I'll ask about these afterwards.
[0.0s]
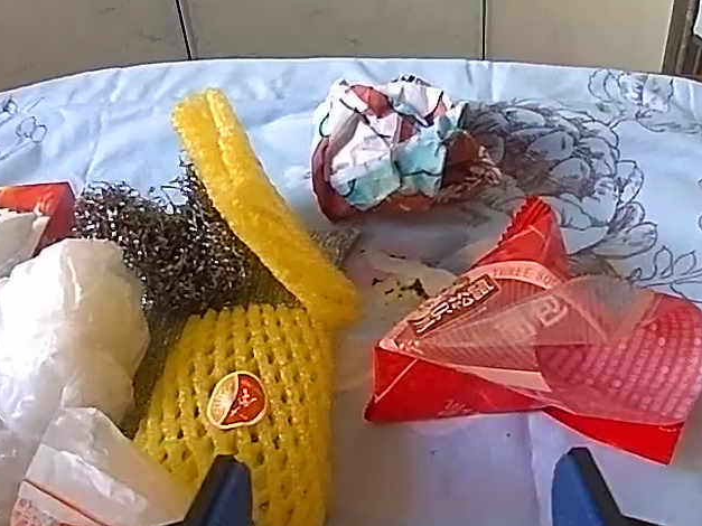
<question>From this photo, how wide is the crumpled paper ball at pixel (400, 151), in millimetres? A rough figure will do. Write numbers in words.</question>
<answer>Sixty-one millimetres.</answer>
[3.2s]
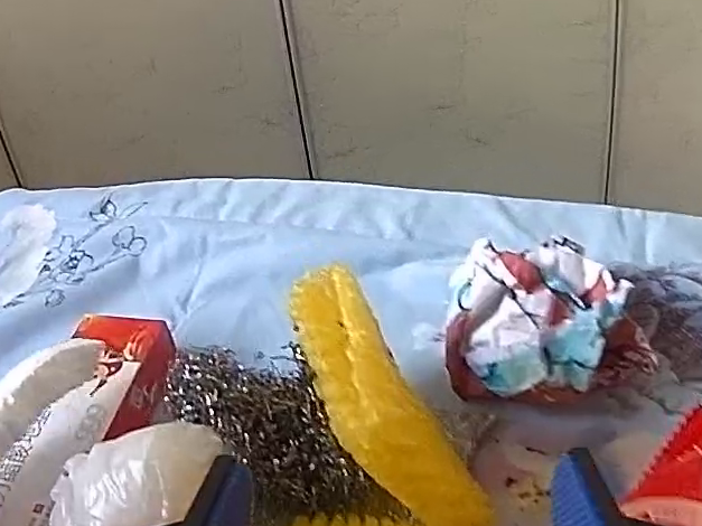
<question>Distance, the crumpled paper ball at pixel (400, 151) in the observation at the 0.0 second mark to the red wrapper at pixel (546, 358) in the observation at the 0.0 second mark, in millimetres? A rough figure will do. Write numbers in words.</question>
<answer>One hundred five millimetres.</answer>
